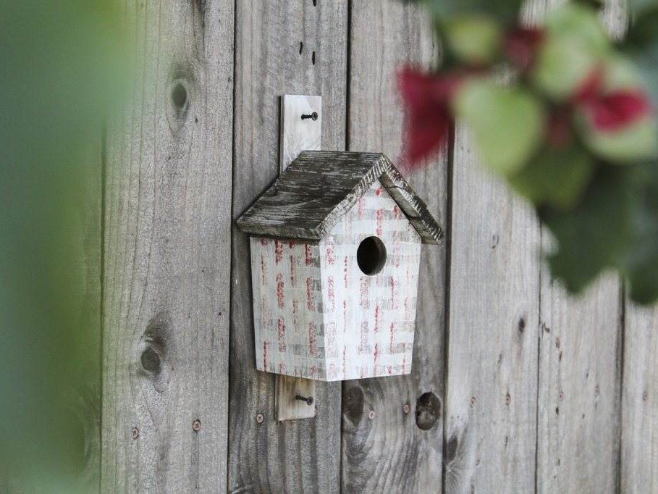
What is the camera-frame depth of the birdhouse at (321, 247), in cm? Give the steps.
Opposite edges: (338, 151), (338, 380)
True size across the view ~ 20.3 cm
Apparent size = 380 - 151 = 229 px
Focal length ~ 3590 px
Depth = focal length * true size / apparent size = 3590 * 20.3 / 229 = 318.2 cm
